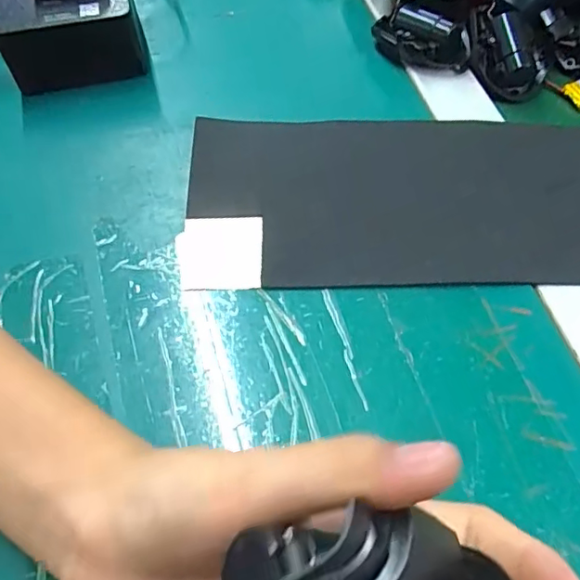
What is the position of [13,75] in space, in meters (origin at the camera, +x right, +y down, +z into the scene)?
(-0.165, -0.128, 0.329)

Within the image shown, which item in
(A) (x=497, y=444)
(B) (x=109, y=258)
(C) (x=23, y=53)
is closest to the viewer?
(A) (x=497, y=444)

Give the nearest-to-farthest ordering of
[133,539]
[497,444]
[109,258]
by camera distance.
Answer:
[133,539] → [497,444] → [109,258]

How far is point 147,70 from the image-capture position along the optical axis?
35.0 cm

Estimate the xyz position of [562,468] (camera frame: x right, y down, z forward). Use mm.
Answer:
(113, 73, 238)

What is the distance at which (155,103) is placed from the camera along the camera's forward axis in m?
0.331

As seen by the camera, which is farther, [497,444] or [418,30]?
[418,30]

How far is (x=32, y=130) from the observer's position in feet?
1.103

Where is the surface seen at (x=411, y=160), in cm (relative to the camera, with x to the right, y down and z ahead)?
(6.6, -7.1, 30.0)

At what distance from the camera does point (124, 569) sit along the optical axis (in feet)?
0.542

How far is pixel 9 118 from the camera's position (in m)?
0.337

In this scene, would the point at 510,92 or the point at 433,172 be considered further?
the point at 510,92

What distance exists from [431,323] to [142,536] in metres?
0.161

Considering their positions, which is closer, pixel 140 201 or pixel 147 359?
pixel 147 359

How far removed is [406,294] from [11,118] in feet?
0.847

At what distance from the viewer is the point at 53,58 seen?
1.057 feet

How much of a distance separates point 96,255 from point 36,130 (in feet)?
0.355

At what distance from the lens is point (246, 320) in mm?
270

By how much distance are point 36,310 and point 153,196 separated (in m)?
0.082

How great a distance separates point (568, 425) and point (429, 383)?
60 millimetres

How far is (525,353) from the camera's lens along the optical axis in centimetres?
26.0

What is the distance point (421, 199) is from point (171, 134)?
0.485 ft

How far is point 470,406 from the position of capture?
0.816 ft
